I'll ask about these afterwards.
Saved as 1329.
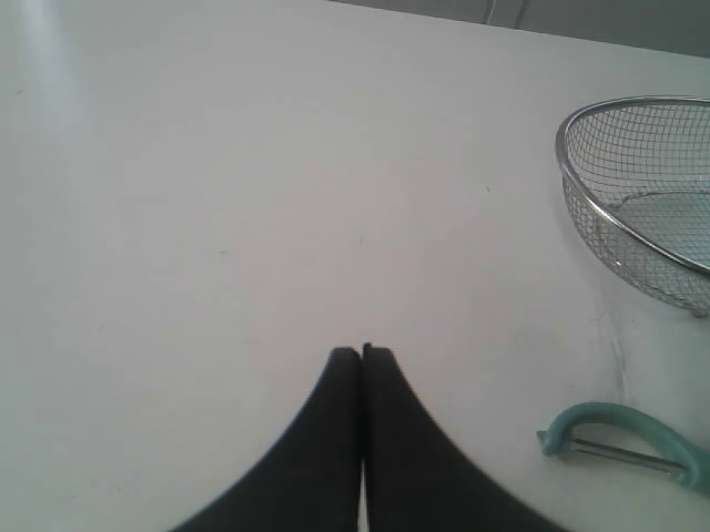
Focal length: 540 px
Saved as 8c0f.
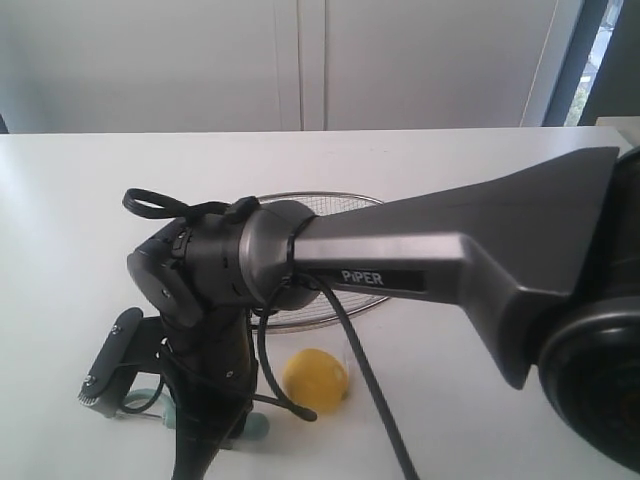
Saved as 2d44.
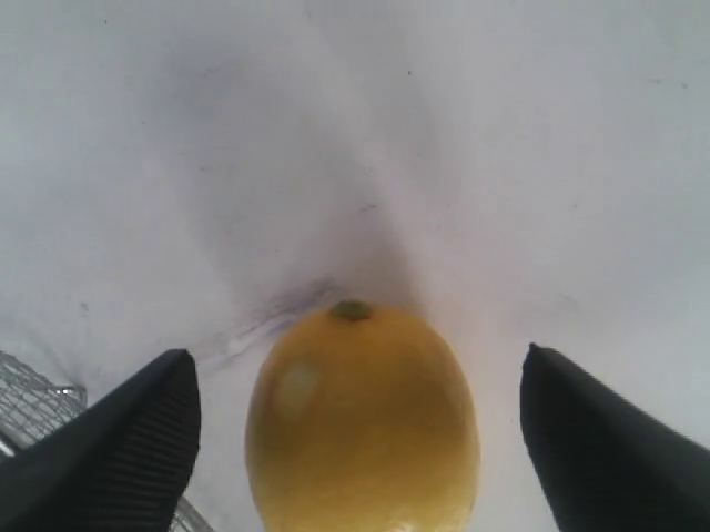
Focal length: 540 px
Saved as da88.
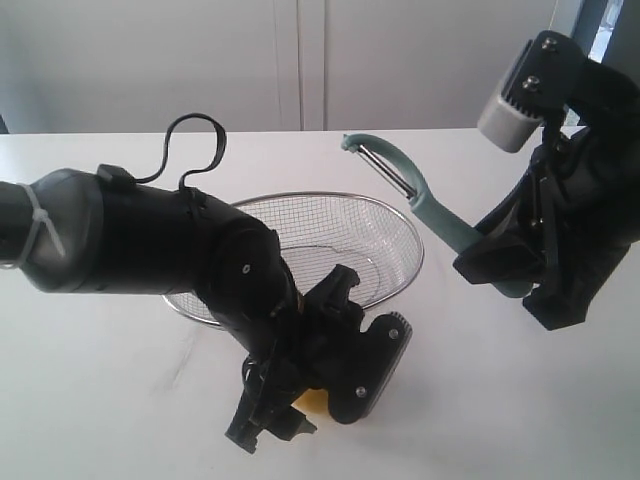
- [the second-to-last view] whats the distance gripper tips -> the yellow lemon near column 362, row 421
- 1.3 cm
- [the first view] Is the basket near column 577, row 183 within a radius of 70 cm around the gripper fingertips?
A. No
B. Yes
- B.
